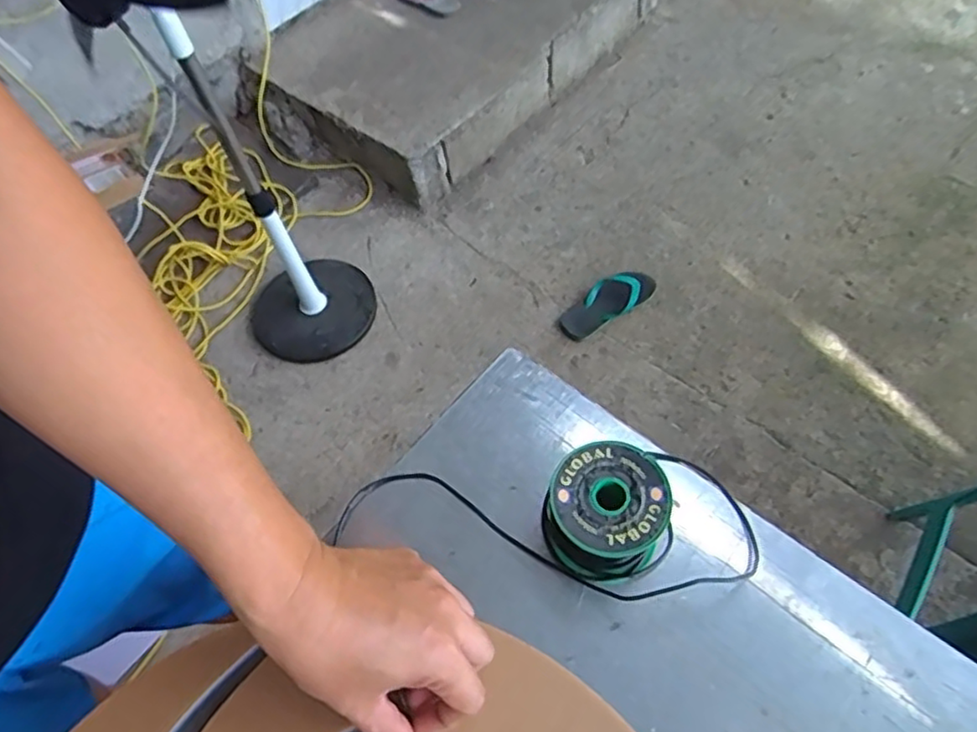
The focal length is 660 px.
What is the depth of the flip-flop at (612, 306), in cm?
145.4
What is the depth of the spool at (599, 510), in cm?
41.4
